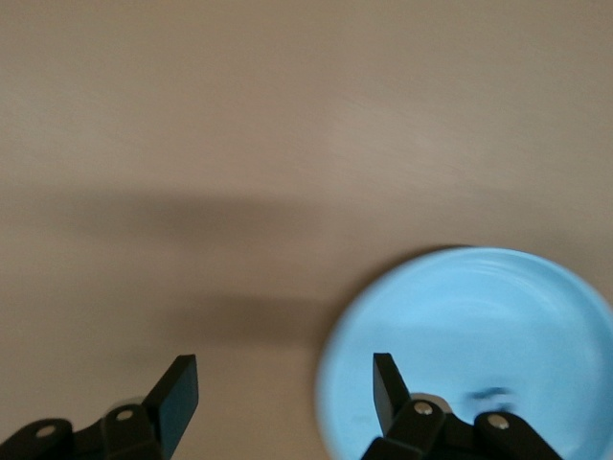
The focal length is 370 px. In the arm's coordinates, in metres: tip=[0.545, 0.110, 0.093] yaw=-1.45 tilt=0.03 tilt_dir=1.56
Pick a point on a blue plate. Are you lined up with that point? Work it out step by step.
Blue plate: at (486, 328)
Where the gripper would land: (296, 302)
Gap right in the picture: about 0.130 m
Gap up in the picture: about -0.019 m
Picture right, in the arm's axes = (cos(yaw), sin(yaw)) = (cos(-1.45), sin(-1.45)) = (0.121, -0.993)
Picture up, in the arm's axes = (-sin(yaw), cos(yaw)) = (0.993, 0.121)
Move = gap right * picture right + gap up * picture up = 0.130 * (0.121, -0.993) + (-0.019) * (0.993, 0.121) = (-0.003, -0.131) m
New position = tip + move = (0.545, 0.110) + (-0.003, -0.131) = (0.542, -0.021) m
Distance to move = sqrt((-0.003)^2 + (-0.131)^2) = 0.131 m
Lined up (within 0.02 m)? 0.131 >= 0.02, so no
